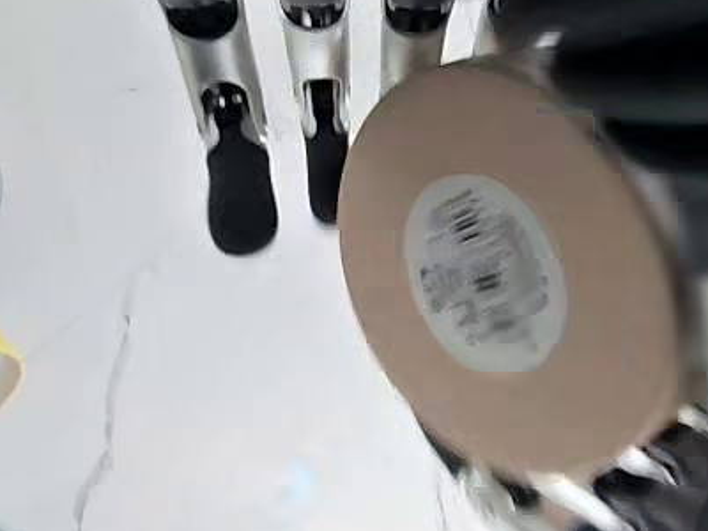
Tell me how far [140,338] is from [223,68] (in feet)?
2.24

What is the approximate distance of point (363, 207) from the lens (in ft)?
0.48

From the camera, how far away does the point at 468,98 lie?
4.15 inches

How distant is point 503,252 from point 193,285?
734mm

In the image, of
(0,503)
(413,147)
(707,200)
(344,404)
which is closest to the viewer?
(707,200)

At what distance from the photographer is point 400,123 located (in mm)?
124

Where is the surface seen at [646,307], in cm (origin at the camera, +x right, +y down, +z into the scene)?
(5.0, 0.7, 9.0)

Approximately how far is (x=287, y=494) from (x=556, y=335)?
66.8cm

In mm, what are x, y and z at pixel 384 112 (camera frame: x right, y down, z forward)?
(7, -36, 129)

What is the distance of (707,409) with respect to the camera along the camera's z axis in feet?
0.34

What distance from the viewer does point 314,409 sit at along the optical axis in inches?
30.02

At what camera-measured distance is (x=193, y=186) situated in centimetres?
87.5

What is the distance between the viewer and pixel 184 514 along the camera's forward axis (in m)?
0.67

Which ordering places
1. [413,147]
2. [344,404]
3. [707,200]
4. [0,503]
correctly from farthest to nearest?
1. [344,404]
2. [0,503]
3. [413,147]
4. [707,200]

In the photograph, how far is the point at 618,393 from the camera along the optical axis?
0.10m

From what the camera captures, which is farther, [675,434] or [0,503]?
[0,503]

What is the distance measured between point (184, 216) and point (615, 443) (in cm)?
80.4

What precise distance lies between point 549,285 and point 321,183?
82 mm

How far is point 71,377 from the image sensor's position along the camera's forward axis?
0.70 m

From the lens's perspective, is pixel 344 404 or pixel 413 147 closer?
pixel 413 147

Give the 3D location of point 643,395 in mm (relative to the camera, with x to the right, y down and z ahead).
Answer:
(54, 24, 98)

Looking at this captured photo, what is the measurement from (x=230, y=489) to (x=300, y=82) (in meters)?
0.65

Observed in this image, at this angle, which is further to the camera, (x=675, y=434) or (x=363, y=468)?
(x=363, y=468)
